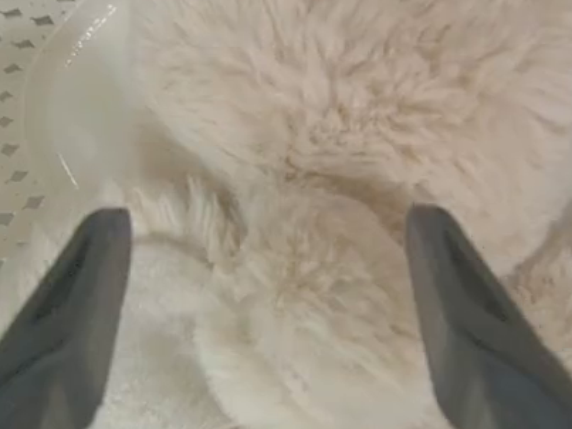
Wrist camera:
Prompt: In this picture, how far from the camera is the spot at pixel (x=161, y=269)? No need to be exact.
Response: approximately 15 cm

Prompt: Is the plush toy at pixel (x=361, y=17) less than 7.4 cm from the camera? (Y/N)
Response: N

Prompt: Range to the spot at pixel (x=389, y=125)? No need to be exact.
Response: approximately 14 cm

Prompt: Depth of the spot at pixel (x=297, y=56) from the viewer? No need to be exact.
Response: approximately 14 cm

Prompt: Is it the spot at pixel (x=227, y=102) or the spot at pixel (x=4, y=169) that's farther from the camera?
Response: the spot at pixel (x=4, y=169)

